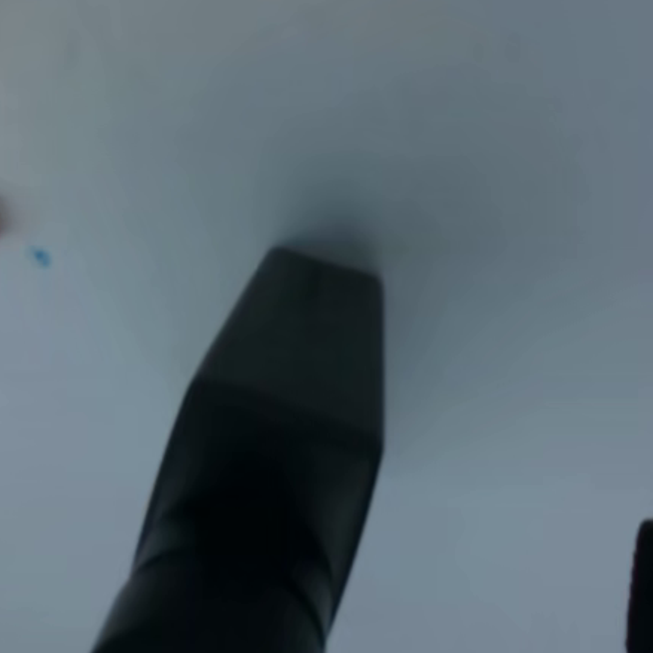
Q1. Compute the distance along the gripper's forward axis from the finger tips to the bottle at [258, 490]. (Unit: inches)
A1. roughly 0.8 inches

